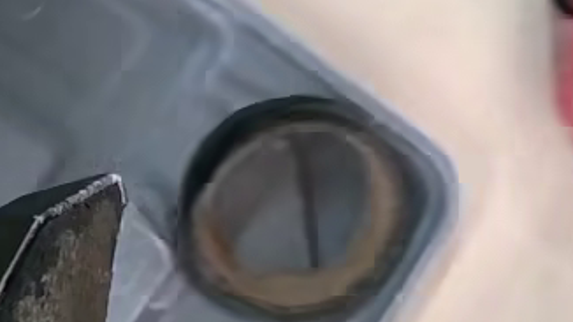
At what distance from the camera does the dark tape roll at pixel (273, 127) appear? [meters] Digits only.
0.129

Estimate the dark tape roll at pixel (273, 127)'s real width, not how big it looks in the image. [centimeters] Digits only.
4.5

